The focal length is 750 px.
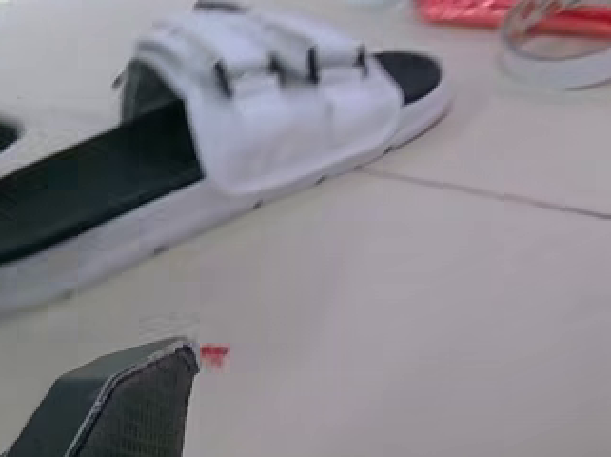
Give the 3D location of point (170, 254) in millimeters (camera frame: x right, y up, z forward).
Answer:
(-57, -12, 324)

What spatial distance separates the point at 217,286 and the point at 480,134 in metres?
0.16

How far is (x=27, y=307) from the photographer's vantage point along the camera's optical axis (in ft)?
1.02

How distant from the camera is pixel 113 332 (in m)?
0.28

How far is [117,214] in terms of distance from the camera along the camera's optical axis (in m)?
0.32

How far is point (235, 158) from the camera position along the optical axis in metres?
0.34

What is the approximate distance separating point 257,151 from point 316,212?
1.60 inches

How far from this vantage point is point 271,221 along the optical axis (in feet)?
1.08

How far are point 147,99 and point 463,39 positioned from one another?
21.4cm

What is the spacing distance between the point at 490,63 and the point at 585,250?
20.6 cm

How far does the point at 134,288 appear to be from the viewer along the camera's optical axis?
0.31 metres

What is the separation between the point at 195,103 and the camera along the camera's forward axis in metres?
0.34

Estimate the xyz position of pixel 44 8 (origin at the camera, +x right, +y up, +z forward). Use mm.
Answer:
(-258, 217, 800)

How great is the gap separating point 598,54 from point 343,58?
141mm

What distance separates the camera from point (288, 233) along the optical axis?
12.59 inches

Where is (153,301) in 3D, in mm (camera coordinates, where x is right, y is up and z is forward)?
(-59, -29, 296)

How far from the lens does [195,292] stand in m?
0.30
